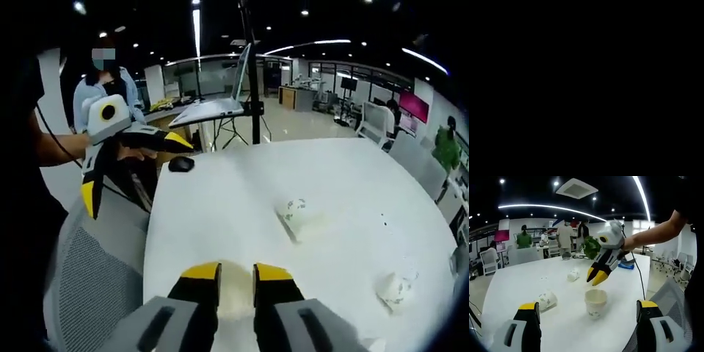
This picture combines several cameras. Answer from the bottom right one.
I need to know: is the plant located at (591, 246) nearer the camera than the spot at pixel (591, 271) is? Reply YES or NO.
NO
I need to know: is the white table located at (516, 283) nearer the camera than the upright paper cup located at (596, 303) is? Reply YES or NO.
NO
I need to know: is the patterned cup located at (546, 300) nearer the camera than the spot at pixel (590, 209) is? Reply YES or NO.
YES
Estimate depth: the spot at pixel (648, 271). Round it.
71 centimeters
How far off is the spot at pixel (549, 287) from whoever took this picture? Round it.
45 centimeters
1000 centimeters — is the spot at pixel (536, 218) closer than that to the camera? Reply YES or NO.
YES
